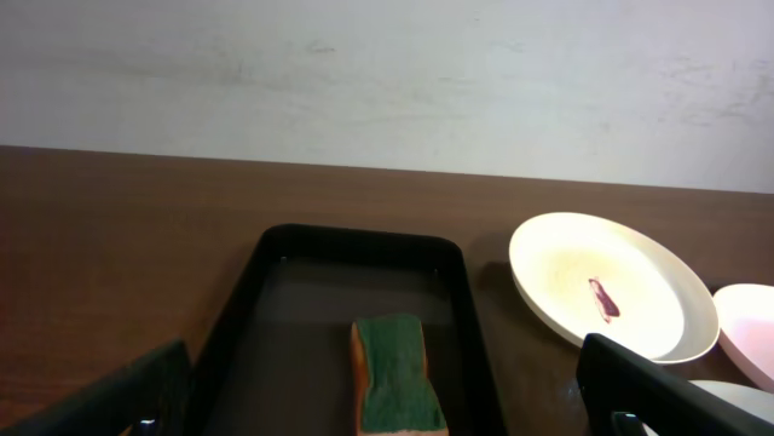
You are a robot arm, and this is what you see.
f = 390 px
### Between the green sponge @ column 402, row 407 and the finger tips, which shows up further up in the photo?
In the photo, the finger tips appear further up.

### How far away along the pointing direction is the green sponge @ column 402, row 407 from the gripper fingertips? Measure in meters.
The green sponge @ column 402, row 407: 0.093 m.

